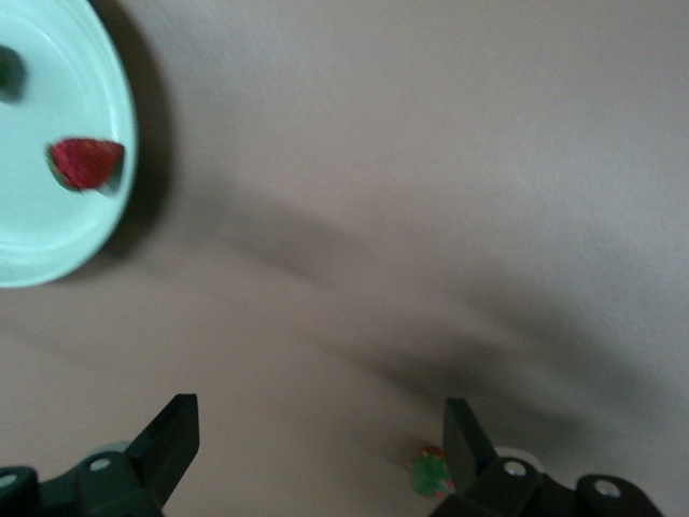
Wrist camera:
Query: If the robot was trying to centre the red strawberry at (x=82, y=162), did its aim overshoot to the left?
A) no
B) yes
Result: A) no
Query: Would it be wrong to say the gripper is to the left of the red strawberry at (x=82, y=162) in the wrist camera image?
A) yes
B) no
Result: A) yes
